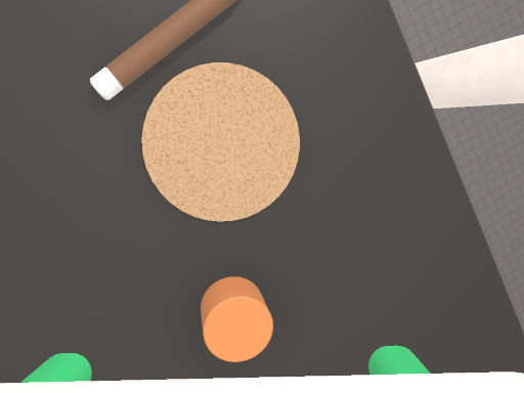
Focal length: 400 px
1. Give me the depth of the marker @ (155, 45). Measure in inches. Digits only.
7.9
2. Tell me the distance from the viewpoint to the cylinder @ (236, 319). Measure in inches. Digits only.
8.5
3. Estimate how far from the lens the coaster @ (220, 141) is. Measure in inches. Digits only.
8.8
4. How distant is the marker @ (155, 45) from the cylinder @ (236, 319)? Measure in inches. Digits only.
5.8
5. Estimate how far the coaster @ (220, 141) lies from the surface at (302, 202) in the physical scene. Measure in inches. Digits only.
2.4
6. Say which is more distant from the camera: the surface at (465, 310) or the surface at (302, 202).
surface at (465, 310)
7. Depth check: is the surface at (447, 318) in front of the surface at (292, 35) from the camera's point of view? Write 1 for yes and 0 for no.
0
